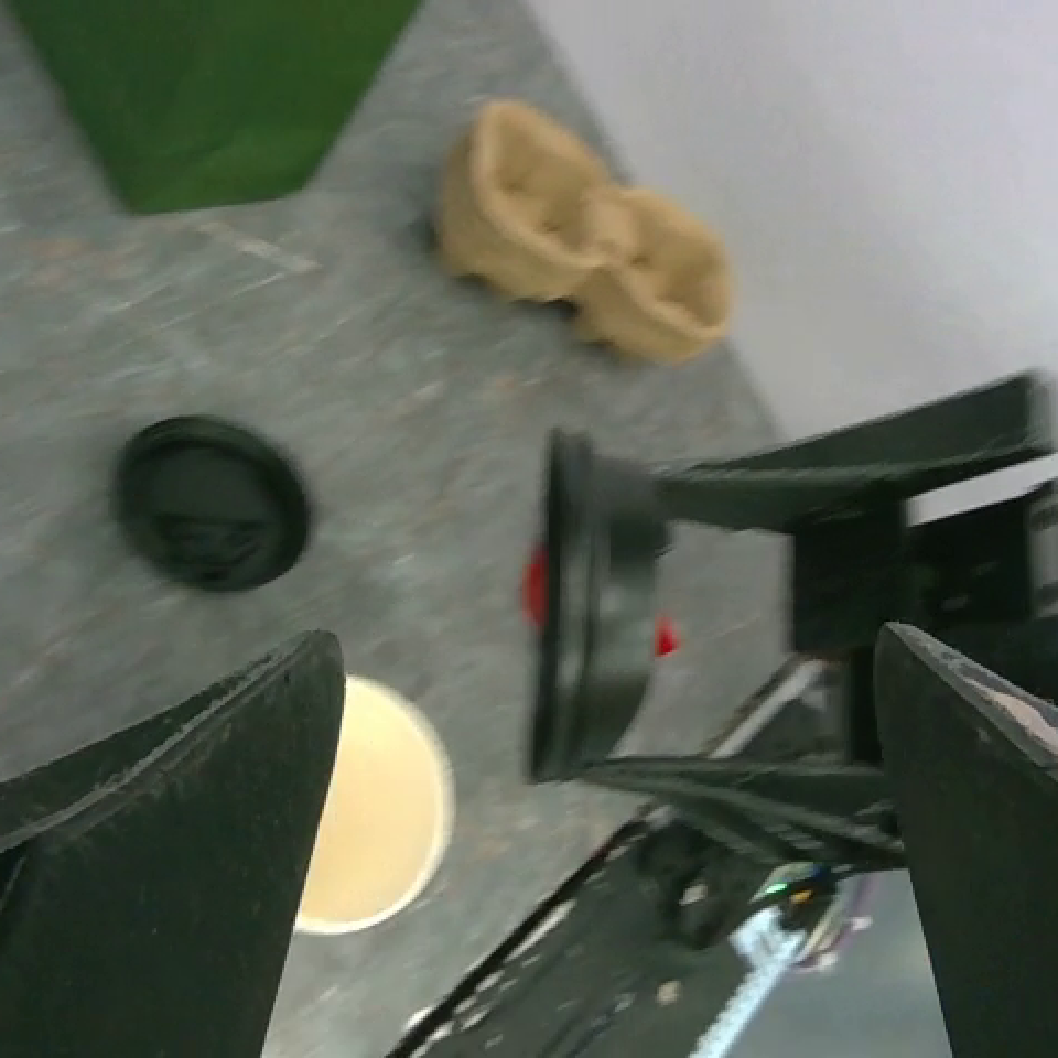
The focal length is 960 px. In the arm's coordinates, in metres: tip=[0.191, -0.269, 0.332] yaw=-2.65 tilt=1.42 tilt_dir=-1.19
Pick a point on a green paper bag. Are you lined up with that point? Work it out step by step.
Green paper bag: pixel (208, 87)
Going straight down, the gripper lands at: (107, 892)
Error right in the picture: about -0.058 m, after correcting for the viewing angle (in raw pixels, the point is right of the landing spot)
Error up in the picture: about 0.332 m
Picture right, in the arm's axes = (cos(yaw), sin(yaw)) = (cos(-2.65), sin(-2.65)) = (-0.882, -0.472)
Picture up, in the arm's axes = (-sin(yaw), cos(yaw)) = (0.472, -0.882)
Move = error right * picture right + error up * picture up = -0.058 * (-0.882, -0.472) + 0.332 * (0.472, -0.882) = (0.208, -0.265) m
Target = tip + move = (0.191, -0.269) + (0.208, -0.265) = (0.399, -0.534) m
Distance to move = sqrt(0.208^2 + (-0.265)^2) = 0.337 m
Lined up (within 0.02 m)? 0.337 >= 0.02, so no
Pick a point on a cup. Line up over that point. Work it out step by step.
Cup: pixel (384, 832)
Going straight down, the gripper lands at: (107, 892)
Error right in the picture: about 0.066 m
Error up in the picture: about 0.016 m
Picture right, in the arm's axes = (cos(yaw), sin(yaw)) = (cos(-2.65), sin(-2.65)) = (-0.882, -0.472)
Picture up, in the arm's axes = (-sin(yaw), cos(yaw)) = (0.472, -0.882)
Move = error right * picture right + error up * picture up = 0.066 * (-0.882, -0.472) + 0.016 * (0.472, -0.882) = (-0.051, -0.045) m
Target = tip + move = (0.191, -0.269) + (-0.051, -0.045) = (0.140, -0.314) m
Distance to move = sqrt((-0.051)^2 + (-0.045)^2) = 0.068 m
Lined up already (within 0.02 m)? 0.068 >= 0.02, so no
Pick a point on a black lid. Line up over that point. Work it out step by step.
Black lid: pixel (208, 486)
Going straight down, the gripper lands at: (107, 892)
Error right in the picture: about 0.001 m
Error up in the picture: about 0.187 m
Picture right, in the arm's axes = (cos(yaw), sin(yaw)) = (cos(-2.65), sin(-2.65)) = (-0.882, -0.472)
Picture up, in the arm's axes = (-sin(yaw), cos(yaw)) = (0.472, -0.882)
Move = error right * picture right + error up * picture up = 0.001 * (-0.882, -0.472) + 0.187 * (0.472, -0.882) = (0.087, -0.165) m
Target = tip + move = (0.191, -0.269) + (0.087, -0.165) = (0.278, -0.434) m
Distance to move = sqrt(0.087^2 + (-0.165)^2) = 0.187 m
Lined up already (within 0.02 m)? 0.187 >= 0.02, so no
